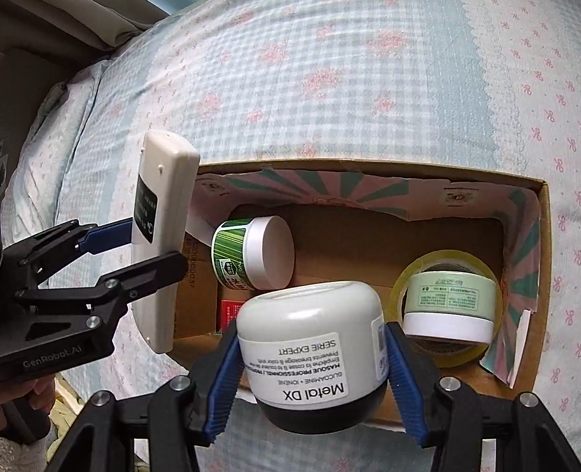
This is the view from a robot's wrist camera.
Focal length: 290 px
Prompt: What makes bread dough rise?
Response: yeast

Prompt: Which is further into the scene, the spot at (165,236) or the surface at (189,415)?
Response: spot at (165,236)

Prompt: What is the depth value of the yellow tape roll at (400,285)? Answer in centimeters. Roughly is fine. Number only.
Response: 21

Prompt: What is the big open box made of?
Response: cardboard

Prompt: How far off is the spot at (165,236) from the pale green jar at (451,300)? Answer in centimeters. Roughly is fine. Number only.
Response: 18

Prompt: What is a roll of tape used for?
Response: It is used to stick things together or seal packages.

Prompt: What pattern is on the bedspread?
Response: checks and small pink flowers

